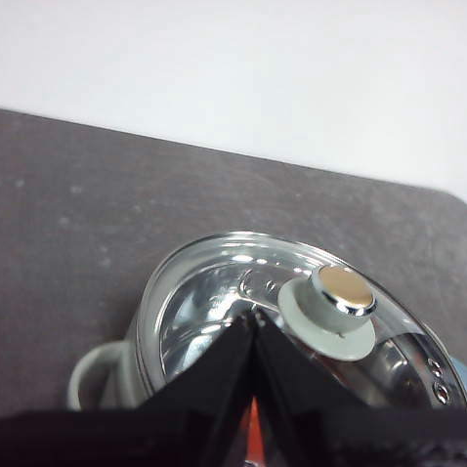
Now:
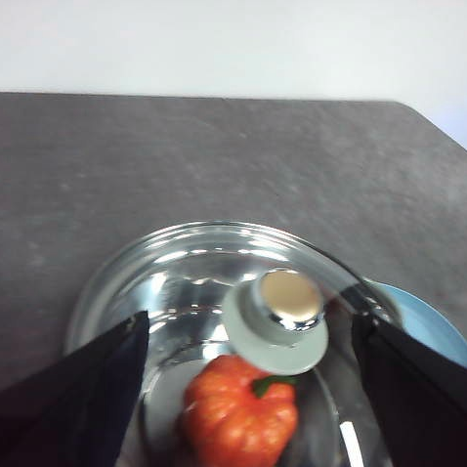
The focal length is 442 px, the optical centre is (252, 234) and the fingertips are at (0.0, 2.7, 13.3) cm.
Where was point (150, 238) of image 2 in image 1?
[220, 239]
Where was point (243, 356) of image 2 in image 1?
[298, 337]
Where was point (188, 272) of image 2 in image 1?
[246, 280]
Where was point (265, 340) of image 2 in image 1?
[318, 325]
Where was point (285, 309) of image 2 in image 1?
[340, 294]
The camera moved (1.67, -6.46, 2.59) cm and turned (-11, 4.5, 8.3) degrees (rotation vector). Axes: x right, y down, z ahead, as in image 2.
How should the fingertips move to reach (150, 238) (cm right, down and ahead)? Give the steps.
Match in image 1: (220, 239)
Lens distortion: small
Corrected for the turn = (220, 239) rotated by (11, -4.5, -8.3) degrees = (179, 160)
Disparity in y = 160 − 238 = -78 px
Pixels from centre = 160 − 234 = -74 px
Depth = (focal length × move down − pixels from centre × move ahead) ÷ disparity = (442 × (-6.46) − (-74) × 2.59) ÷ (-78) = (-2855.32 − (-191.66)) ÷ (-78) = -2663.66 ÷ (-78) = 34.1 cm
Right of the camera = (x − centre x) × depth ÷ focal length = (150 − 252) × 34.1 ÷ 442 = -7.9 cm
Down from the camera = (y − centre y) × depth ÷ focal length = (238 − 234) × 34.1 ÷ 442 = 0.3 cm
From the fingertips = (right, down, depth) − fingertips = (-7.9, 0.3, 34.1) − (0.0, 2.7, 13.3) = (-7.9, -2.4, 20.8) cm
Between the fingers? no
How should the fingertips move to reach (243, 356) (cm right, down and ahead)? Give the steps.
Match in image 1: (298, 337)
Lens distortion: small
Corrected for the turn = (298, 337) rotated by (11, -4.5, -8.3) degrees = (270, 245)
Disparity in y = 245 − 356 = -111 px
Pixels from centre = 245 − 234 = 11 px
Depth = (focal length × move down − pixels from centre × move ahead) ÷ disparity = (442 × (-6.46) − 11 × 2.59) ÷ (-111) = (-2855.32 − 28.49) ÷ (-111) = -2883.81 ÷ (-111) = 26.0 cm
Right of the camera = (x − centre x) × depth ÷ focal length = (243 − 252) × 26.0 ÷ 442 = -0.5 cm
Down from the camera = (y − centre y) × depth ÷ focal length = (356 − 234) × 26.0 ÷ 442 = 7.2 cm
From the fingertips = (right, down, depth) − fingertips = (-0.5, 7.2, 26.0) − (0.0, 2.7, 13.3) = (-0.5, 4.5, 12.7) cm
Between the fingers? no
